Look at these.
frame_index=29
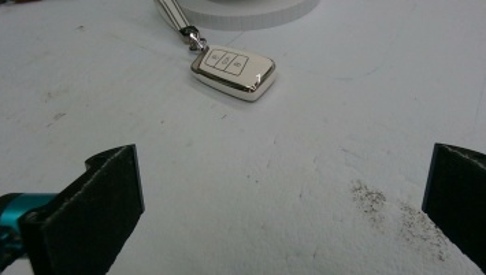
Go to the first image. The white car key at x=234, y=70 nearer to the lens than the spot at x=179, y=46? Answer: Yes.
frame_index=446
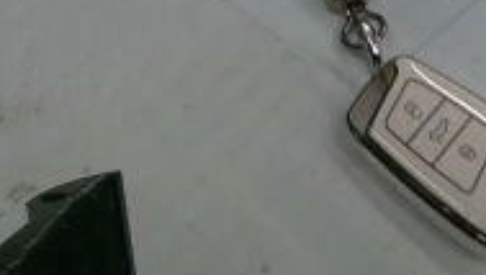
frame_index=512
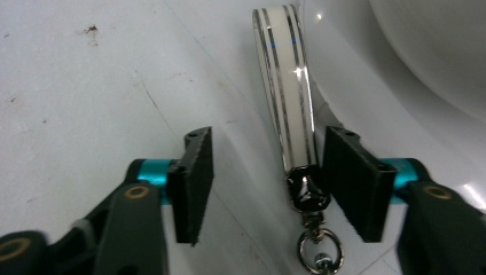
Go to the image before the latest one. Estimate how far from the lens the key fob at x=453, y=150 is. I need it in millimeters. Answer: 158
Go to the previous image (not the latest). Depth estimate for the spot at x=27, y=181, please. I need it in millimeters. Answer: 191
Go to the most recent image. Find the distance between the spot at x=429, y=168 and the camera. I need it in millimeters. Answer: 95
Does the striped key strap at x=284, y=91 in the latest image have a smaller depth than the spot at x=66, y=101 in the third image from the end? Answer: Yes.
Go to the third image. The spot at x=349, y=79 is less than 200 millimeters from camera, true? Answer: Yes.
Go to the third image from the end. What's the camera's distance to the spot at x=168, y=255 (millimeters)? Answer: 148
